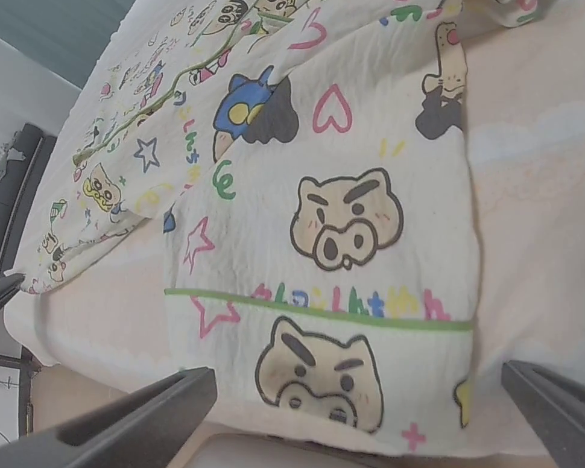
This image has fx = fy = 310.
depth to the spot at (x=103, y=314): 22.7 centimeters
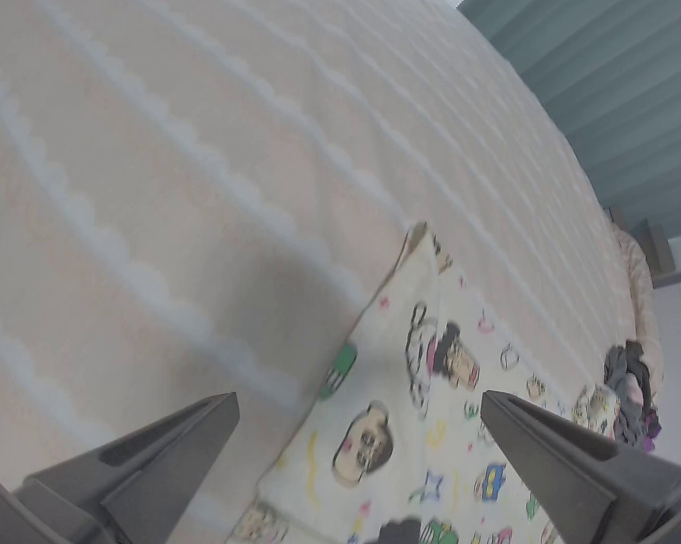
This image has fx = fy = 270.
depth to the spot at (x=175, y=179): 14.1 centimeters
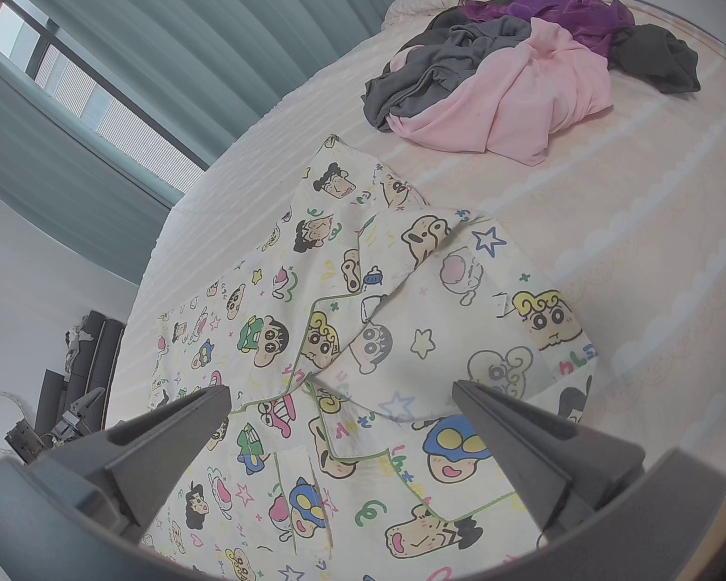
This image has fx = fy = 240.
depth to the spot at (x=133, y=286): 180.1 centimeters
